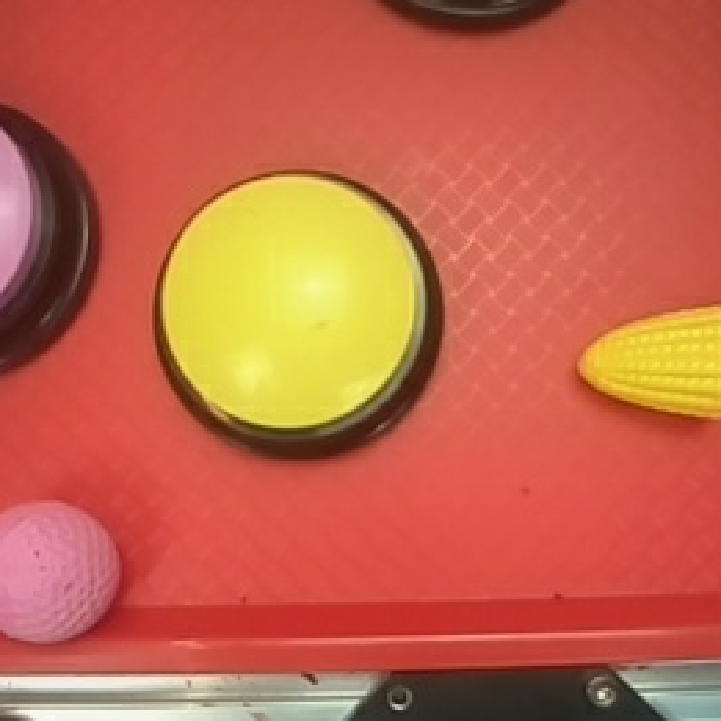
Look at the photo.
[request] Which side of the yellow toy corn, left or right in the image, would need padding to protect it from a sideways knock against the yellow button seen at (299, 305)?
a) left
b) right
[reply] a
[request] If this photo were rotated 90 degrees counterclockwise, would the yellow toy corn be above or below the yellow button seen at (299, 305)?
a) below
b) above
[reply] b
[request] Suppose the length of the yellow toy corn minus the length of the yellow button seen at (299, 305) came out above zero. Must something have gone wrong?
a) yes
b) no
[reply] a
